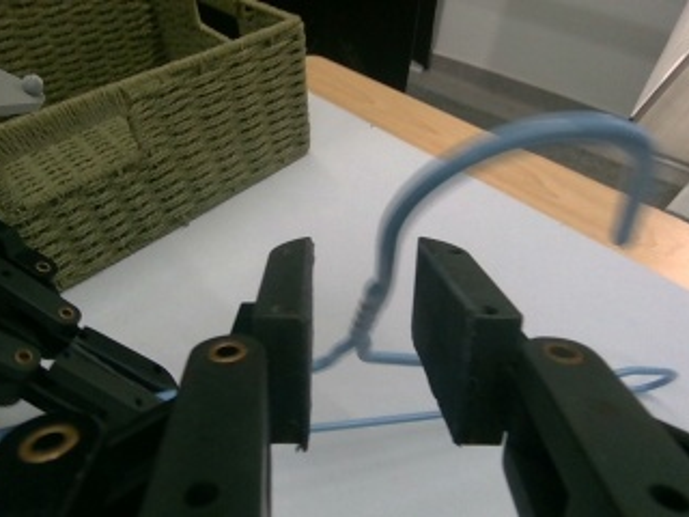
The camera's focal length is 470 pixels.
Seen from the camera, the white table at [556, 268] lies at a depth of 34.7 cm.
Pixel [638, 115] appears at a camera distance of 161.8 cm.
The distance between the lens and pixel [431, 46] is 181.5 cm.
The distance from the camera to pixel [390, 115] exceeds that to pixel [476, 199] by 11.6 cm.
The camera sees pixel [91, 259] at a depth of 32.2 cm.
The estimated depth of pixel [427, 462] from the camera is 25.1 cm.
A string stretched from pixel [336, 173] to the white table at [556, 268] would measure 19.3 cm.
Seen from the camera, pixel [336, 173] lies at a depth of 41.4 cm.
